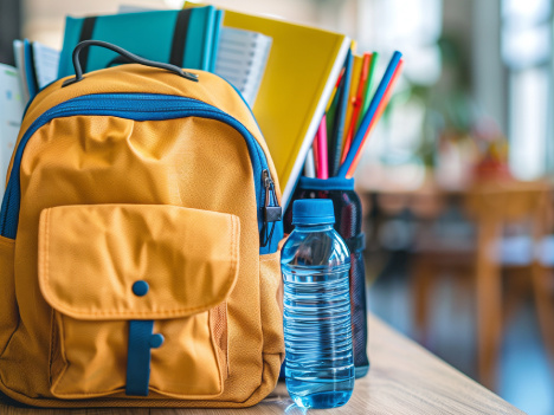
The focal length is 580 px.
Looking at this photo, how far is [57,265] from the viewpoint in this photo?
0.54m

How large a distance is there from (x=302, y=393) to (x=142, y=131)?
315 mm

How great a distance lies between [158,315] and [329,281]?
20 centimetres

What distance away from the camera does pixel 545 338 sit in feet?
9.27

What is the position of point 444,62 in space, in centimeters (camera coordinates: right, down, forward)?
(149, -129, 511)

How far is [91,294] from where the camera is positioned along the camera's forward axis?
1.74ft

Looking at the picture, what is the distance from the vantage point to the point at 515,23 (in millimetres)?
4380

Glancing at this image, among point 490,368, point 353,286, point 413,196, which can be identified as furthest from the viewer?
point 413,196

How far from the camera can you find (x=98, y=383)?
1.80 ft

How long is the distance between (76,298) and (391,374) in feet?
1.23

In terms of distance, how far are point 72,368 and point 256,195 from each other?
0.79ft

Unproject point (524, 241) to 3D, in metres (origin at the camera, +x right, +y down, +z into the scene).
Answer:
(1.21, 0.17, 2.81)

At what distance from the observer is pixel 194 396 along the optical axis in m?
0.56

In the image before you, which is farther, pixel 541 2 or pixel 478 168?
pixel 541 2

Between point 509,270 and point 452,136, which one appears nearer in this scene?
point 509,270

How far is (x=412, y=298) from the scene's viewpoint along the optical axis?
4.19m

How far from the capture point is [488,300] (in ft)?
8.28

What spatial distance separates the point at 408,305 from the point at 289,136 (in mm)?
3521

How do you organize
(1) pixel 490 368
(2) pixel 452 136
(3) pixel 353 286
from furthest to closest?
(2) pixel 452 136
(1) pixel 490 368
(3) pixel 353 286

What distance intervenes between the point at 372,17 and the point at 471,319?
5.20 m

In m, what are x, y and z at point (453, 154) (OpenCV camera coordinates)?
(1.00, -0.30, 3.26)

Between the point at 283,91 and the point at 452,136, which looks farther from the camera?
the point at 452,136

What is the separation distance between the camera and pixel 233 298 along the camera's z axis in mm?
581
